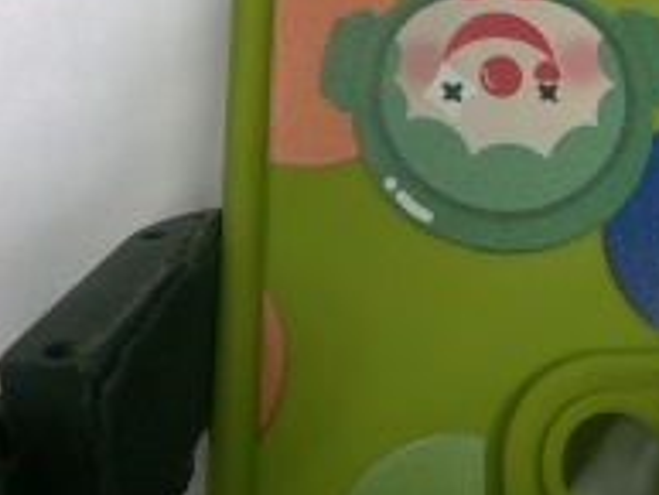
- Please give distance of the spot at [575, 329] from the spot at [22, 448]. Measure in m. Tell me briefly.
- Straight line: 0.054 m.
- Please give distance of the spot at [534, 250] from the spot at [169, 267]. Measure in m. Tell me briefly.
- Straight line: 0.039 m.
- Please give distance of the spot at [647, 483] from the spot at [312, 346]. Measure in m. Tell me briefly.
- Straight line: 0.039 m.
